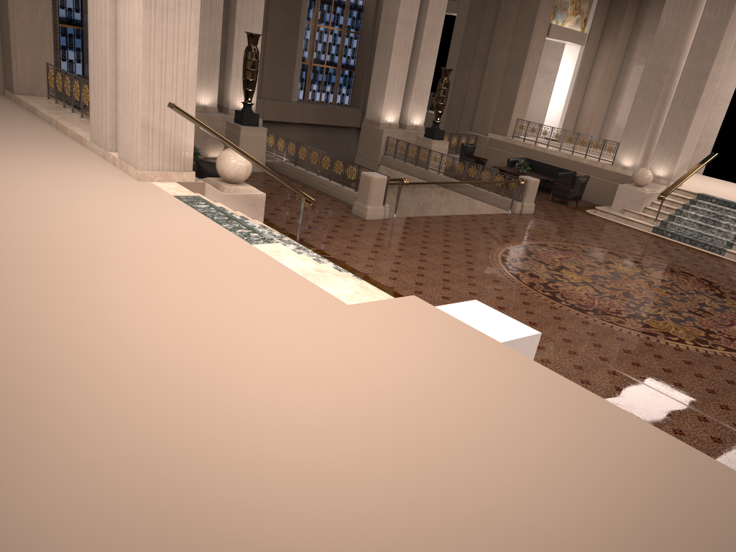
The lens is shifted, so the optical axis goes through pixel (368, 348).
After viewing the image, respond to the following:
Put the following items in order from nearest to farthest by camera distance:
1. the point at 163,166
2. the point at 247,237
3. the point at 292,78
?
the point at 247,237 < the point at 163,166 < the point at 292,78

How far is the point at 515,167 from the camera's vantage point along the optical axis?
59.6 feet

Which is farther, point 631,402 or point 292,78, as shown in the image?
point 292,78

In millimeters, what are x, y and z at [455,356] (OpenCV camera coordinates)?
(641, 60, 4647)

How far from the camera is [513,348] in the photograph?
562 cm

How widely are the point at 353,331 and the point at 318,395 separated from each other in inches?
41.2

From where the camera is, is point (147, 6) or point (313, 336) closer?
point (313, 336)

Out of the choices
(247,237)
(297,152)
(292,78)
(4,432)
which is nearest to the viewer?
(4,432)

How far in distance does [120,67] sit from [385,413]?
20.6 feet

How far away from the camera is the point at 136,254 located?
547cm

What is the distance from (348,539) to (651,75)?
58.1ft

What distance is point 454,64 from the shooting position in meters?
21.7

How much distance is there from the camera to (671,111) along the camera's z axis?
53.8ft

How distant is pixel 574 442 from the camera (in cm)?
381

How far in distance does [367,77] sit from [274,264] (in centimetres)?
2159

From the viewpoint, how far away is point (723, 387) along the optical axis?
296 inches

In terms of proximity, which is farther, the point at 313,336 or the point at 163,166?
the point at 163,166

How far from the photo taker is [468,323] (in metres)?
5.74

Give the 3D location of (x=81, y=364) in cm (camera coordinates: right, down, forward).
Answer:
(-166, 9, 367)

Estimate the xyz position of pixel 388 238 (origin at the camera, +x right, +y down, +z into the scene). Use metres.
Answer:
(0.36, -1.92, 11.04)

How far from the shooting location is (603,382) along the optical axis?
7065 millimetres

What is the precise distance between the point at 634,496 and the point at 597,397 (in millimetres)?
1130

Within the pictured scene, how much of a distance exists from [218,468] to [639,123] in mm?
17479
